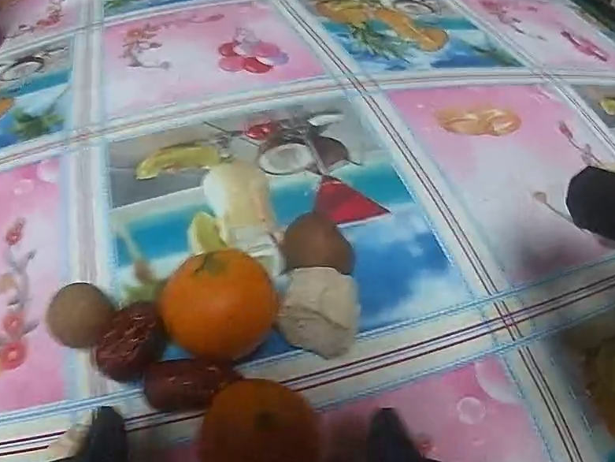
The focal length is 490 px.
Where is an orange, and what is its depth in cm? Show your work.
Pixel: (220, 301)
Edge pixels: (179, 345), (259, 265)
Size in the image = √((259 − 179)² + (345 − 265)²) = 113 px
Actual size ≈ 3.3 cm
Distance = focal length × actual size / size in the image = 490 × 3.3 / 113 = 14.3 cm
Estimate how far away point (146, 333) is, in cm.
14.5
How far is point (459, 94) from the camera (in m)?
0.24
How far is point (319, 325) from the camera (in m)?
0.14
